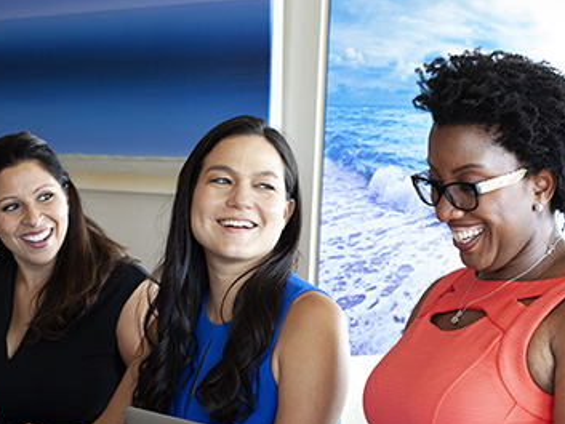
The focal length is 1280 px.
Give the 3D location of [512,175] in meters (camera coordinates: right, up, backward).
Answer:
(0.31, 0.05, -1.75)

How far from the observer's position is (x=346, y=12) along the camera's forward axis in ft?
11.0

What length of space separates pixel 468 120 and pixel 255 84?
175 centimetres

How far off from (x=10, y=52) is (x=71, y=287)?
196 cm

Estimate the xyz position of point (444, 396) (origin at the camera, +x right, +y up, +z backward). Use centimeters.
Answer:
(22, -25, -170)

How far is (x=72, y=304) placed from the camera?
251cm

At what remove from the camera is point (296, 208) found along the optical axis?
2.20 meters

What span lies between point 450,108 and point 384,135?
1.64 metres

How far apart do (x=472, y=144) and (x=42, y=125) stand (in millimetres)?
2631

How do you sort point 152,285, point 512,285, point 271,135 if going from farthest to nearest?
point 152,285 > point 271,135 > point 512,285

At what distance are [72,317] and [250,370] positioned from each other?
1.94 ft

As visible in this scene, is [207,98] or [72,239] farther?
[207,98]

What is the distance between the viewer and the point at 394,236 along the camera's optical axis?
3468 mm

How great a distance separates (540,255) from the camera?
70.3 inches

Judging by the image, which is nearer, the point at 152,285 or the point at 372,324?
the point at 152,285

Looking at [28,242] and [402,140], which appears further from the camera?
[402,140]

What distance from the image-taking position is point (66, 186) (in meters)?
2.68

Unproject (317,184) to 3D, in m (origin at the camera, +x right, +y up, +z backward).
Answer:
(0.09, 0.07, -3.37)

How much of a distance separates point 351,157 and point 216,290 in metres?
1.26

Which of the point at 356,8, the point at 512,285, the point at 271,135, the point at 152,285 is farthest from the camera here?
the point at 356,8

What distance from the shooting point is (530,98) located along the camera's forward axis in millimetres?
1765

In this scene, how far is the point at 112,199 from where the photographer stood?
3969mm

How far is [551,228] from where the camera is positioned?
1796mm
